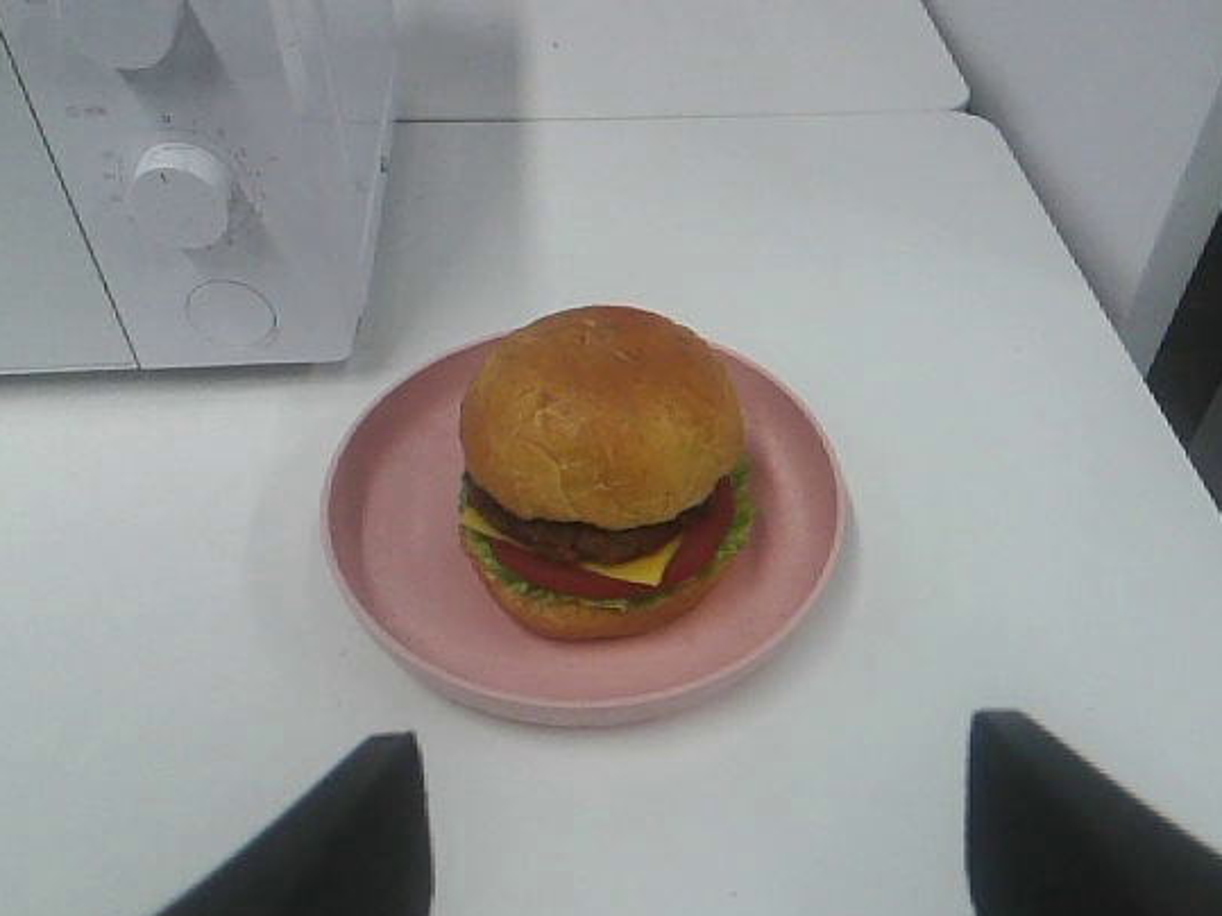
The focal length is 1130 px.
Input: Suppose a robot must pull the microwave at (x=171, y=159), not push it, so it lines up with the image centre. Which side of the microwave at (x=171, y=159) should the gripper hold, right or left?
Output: right
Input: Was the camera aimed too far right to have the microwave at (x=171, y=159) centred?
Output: yes
